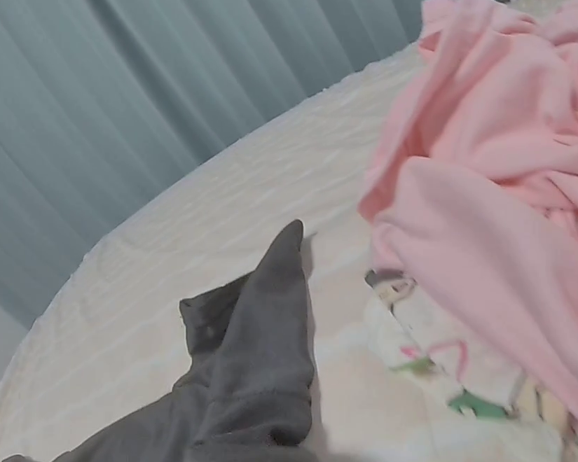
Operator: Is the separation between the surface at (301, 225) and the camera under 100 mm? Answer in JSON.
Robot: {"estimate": false}
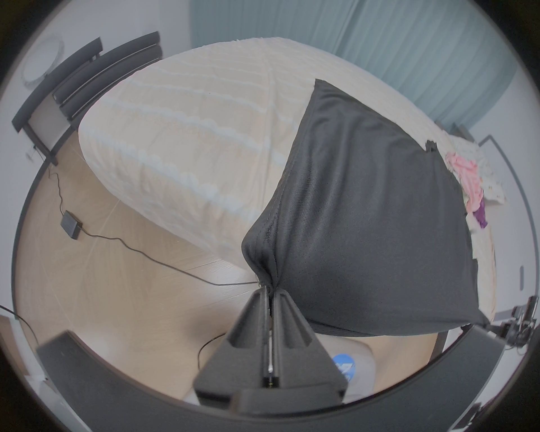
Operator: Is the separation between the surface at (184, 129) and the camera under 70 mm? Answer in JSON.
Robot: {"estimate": false}
